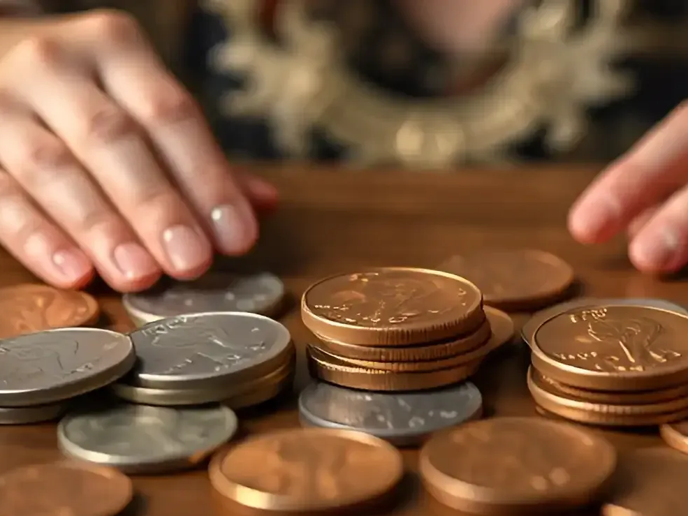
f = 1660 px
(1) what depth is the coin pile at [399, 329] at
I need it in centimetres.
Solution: approx. 26.9 cm
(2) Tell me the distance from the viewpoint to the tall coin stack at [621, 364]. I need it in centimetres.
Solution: approx. 26.5 cm
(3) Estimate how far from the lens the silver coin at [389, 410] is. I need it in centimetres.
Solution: approx. 26.6 cm
